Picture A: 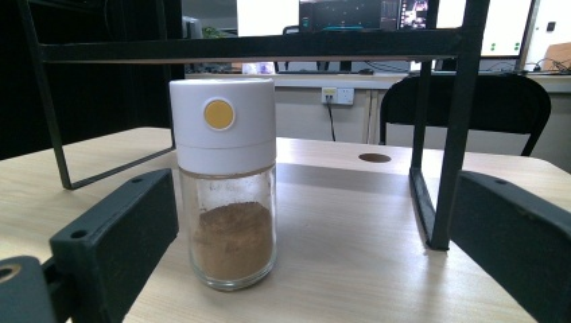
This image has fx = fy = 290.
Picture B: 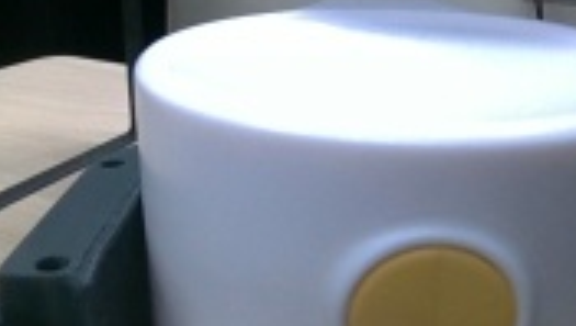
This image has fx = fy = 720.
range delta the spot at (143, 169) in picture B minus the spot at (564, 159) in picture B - 21 mm
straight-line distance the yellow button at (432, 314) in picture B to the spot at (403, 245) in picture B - 7 mm
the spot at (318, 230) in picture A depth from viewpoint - 319 mm
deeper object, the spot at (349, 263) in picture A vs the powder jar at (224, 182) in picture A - the spot at (349, 263) in picture A
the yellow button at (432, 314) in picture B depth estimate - 63 mm
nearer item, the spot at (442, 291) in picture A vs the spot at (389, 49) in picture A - the spot at (389, 49) in picture A
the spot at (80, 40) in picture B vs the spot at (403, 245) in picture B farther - the spot at (80, 40) in picture B
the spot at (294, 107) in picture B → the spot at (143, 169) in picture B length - 25 mm
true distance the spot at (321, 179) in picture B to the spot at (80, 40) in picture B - 1658 mm
